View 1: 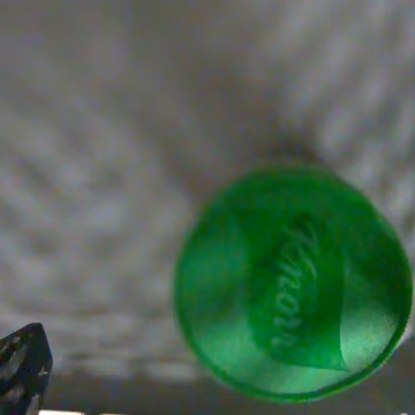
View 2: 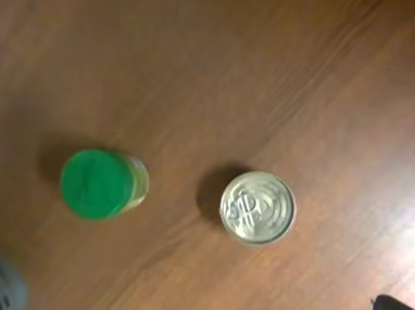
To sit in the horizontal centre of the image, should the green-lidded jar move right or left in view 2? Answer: Right
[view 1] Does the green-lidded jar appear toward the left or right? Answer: Right
